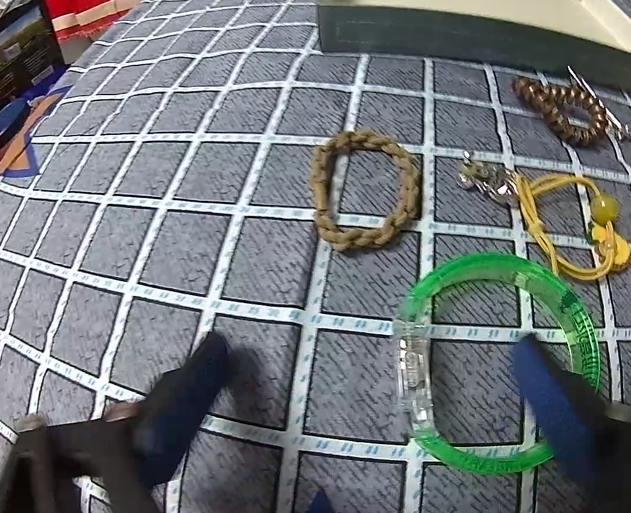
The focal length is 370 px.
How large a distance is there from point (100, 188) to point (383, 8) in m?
0.188

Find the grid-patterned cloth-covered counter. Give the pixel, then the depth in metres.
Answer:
(189, 183), 0.166 metres

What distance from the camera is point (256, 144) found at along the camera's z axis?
6.83 inches

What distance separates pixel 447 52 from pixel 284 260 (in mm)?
167

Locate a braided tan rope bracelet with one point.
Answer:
[365,198]

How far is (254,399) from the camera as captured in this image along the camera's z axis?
0.117 m

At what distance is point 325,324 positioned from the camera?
12.8cm

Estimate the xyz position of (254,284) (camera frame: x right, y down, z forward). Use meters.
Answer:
(-0.023, 0.011, 0.138)

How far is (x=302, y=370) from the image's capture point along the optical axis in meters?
0.121

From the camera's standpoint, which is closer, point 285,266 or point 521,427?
point 521,427

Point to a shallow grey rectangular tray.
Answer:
(486, 28)

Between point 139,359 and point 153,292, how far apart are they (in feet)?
0.092

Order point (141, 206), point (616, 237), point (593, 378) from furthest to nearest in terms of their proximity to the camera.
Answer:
point (141, 206) → point (616, 237) → point (593, 378)

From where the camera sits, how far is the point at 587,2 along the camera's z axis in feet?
0.838

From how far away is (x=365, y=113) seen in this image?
0.580 ft

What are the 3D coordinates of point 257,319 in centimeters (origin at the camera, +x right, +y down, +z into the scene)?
(-2.1, 2.3, 13.1)

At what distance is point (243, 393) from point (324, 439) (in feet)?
0.102

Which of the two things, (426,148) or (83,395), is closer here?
(83,395)

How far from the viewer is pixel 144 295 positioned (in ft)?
0.460

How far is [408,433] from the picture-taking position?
4.19 inches

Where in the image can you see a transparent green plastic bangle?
(492, 361)
